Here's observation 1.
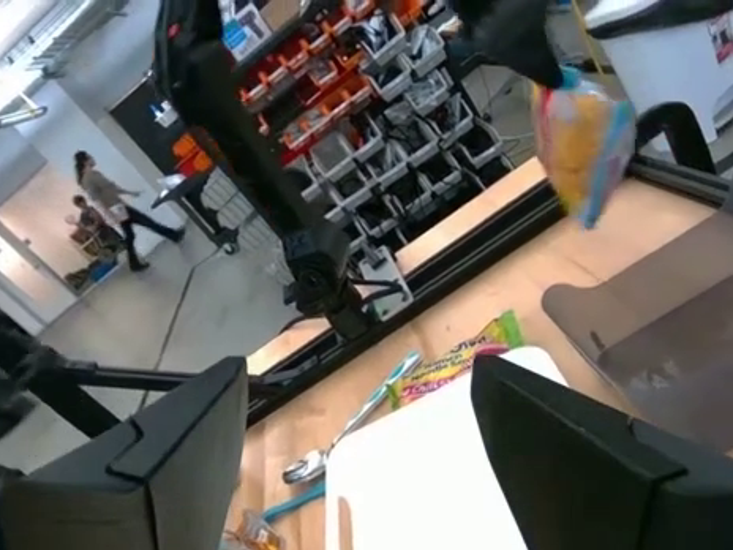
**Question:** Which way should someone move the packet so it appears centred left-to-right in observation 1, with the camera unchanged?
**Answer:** left

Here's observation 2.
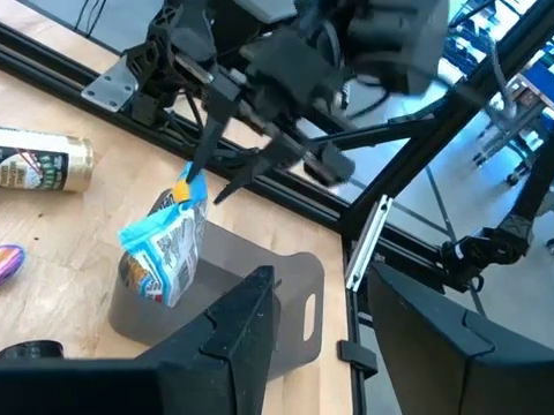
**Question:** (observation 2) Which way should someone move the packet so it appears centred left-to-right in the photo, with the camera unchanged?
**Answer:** right

